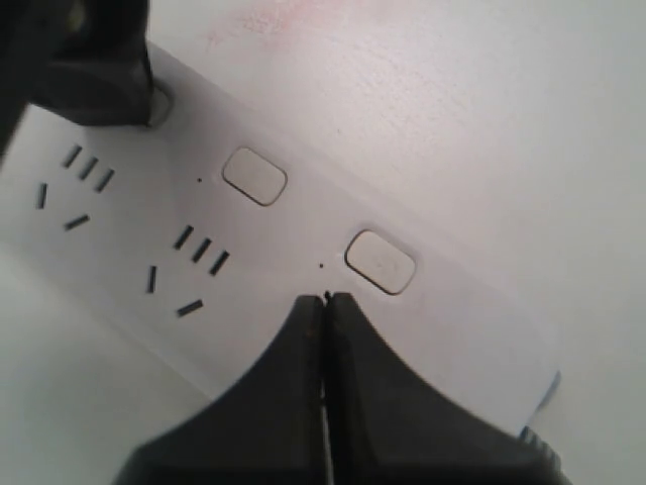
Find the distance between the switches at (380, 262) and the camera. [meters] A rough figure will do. 0.15
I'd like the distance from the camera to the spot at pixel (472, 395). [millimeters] 138
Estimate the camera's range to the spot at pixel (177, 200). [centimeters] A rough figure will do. 16
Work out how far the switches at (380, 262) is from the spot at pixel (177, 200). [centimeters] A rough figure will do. 7
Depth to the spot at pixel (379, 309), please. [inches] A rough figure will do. 6
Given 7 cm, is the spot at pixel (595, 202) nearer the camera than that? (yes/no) No
